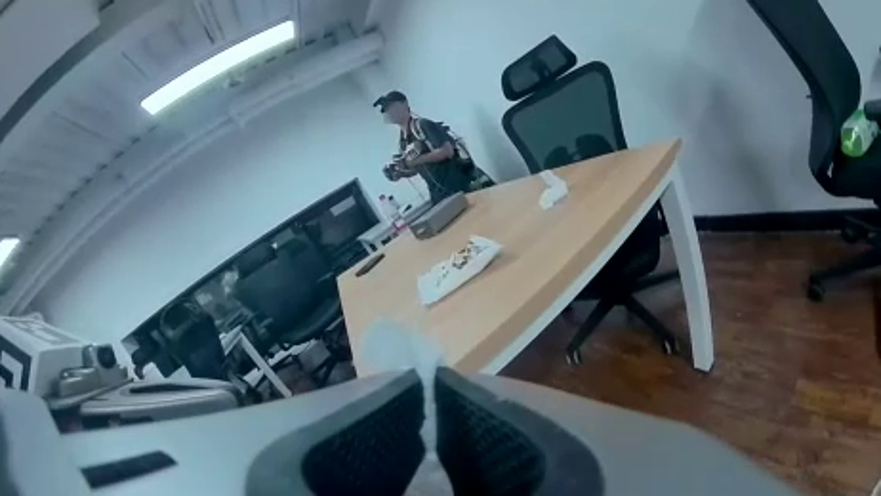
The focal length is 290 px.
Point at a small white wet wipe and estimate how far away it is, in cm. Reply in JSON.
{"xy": [454, 271], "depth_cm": 52.3}
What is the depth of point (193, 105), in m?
2.30
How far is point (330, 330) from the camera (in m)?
2.22
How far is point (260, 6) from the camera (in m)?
1.92
